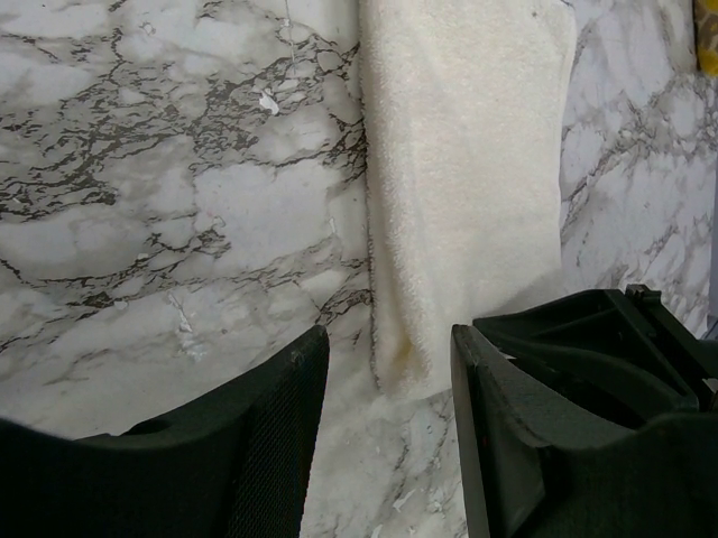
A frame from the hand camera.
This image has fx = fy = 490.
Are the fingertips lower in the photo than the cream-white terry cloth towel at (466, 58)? yes
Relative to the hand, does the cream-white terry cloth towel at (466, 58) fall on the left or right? right
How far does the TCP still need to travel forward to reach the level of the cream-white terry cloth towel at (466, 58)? approximately 154 mm
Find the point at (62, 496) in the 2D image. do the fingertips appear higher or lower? higher
